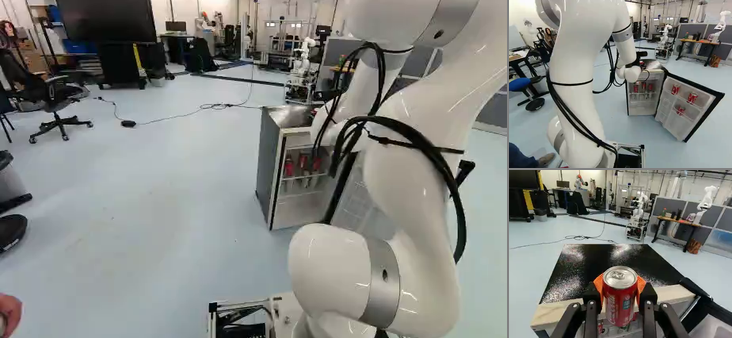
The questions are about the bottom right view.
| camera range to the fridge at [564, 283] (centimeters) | 31.6 |
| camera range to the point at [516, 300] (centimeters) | 98.9 |
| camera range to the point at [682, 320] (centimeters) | 35.8 |
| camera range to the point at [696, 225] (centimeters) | 242.2 |
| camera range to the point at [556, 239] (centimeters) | 245.7 |
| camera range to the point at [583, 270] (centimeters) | 37.7 |
